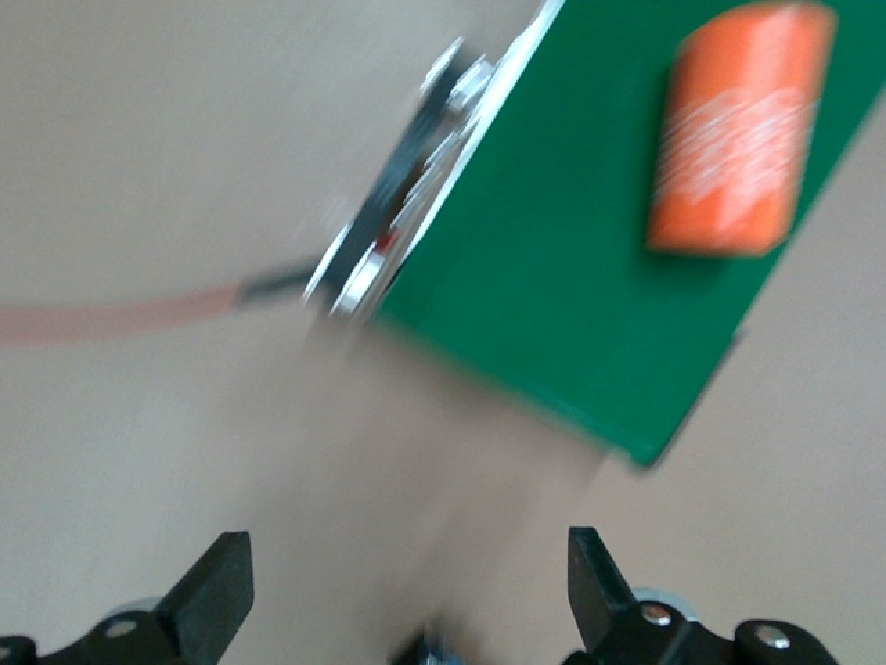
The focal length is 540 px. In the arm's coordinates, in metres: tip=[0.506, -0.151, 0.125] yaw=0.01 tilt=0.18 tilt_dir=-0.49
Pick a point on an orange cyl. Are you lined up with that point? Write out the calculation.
Orange cyl: pixel (749, 69)
Going straight down, the gripper lands at: (388, 410)
Offset right in the picture: about 0.137 m
Offset up in the picture: about 0.151 m
Picture right, in the arm's axes = (cos(yaw), sin(yaw)) = (cos(0.01), sin(0.01)) = (1.000, 0.010)
Picture up, in the arm's axes = (-sin(yaw), cos(yaw)) = (-0.010, 1.000)
Move = offset right * picture right + offset up * picture up = 0.137 * (1.000, 0.010) + 0.151 * (-0.010, 1.000) = (0.135, 0.152) m
Goal = tip + move = (0.506, -0.151) + (0.135, 0.152) = (0.641, 0.001) m
Length of the move = sqrt(0.135^2 + 0.152^2) = 0.203 m
Lined up (within 0.02 m)? 0.203 >= 0.02, so no
